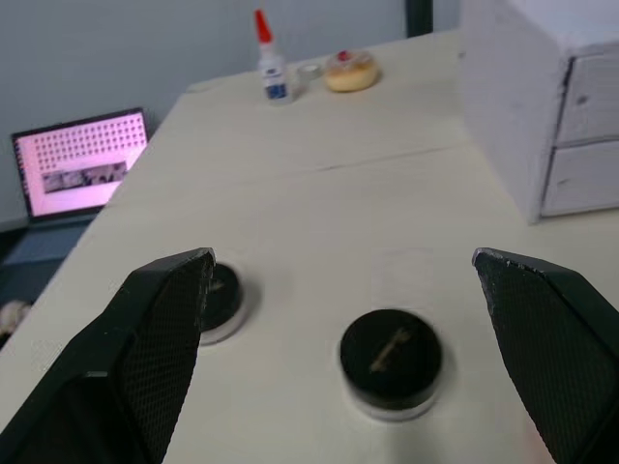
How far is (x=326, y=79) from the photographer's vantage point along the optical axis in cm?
54.9

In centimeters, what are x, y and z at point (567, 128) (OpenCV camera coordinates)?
(15.6, -6.1, 22.9)

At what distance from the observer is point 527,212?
27.2 centimetres

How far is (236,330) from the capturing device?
0.265 m

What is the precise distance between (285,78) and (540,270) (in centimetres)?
52.9

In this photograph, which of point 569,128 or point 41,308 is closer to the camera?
point 569,128

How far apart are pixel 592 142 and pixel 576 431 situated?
0.231m

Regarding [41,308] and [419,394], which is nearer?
[419,394]

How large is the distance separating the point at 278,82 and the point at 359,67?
0.116 meters

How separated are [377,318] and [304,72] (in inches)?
20.01

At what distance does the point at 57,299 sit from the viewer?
337mm

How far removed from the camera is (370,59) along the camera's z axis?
0.534m

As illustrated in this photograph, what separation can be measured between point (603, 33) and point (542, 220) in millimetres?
123

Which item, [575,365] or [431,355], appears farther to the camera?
[431,355]

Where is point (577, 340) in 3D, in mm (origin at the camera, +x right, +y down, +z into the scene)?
(45, 19, 63)

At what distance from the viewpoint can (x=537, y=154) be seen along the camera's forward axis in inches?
9.57

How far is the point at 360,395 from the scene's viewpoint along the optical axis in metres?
0.192

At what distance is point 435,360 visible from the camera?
0.632 ft

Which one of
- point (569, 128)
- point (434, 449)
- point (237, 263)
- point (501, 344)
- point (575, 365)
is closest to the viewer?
point (575, 365)

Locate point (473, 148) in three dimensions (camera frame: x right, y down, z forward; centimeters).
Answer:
(16.0, -7.8, 37.1)

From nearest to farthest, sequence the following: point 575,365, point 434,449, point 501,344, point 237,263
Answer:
point 575,365
point 501,344
point 434,449
point 237,263

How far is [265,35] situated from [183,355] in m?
0.516

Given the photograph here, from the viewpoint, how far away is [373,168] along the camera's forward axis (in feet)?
1.277
